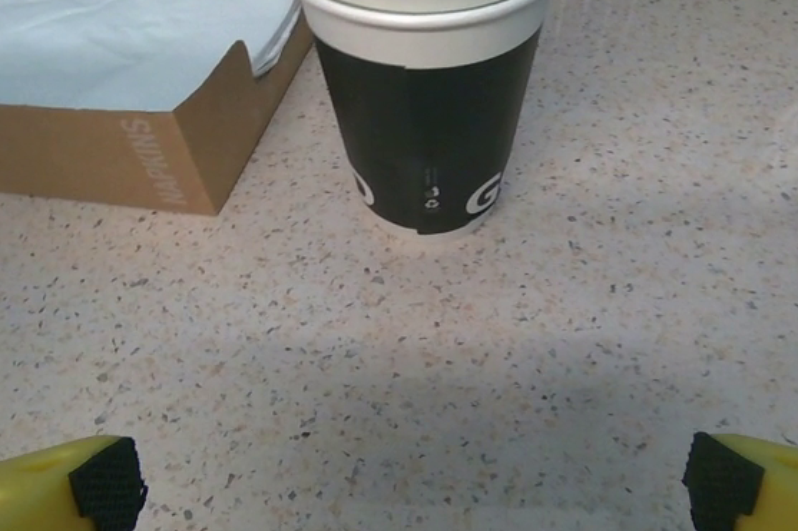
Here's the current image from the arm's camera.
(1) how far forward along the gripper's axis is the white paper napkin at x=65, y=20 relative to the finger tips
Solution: 25.5 centimetres
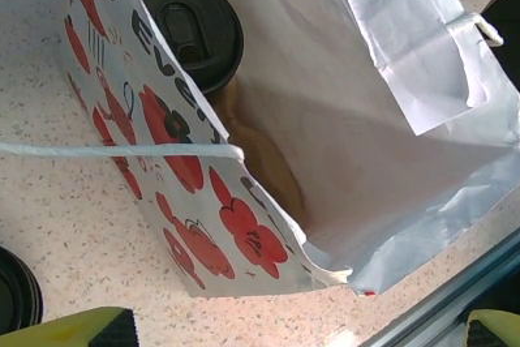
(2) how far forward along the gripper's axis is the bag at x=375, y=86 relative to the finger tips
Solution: 19.8 centimetres
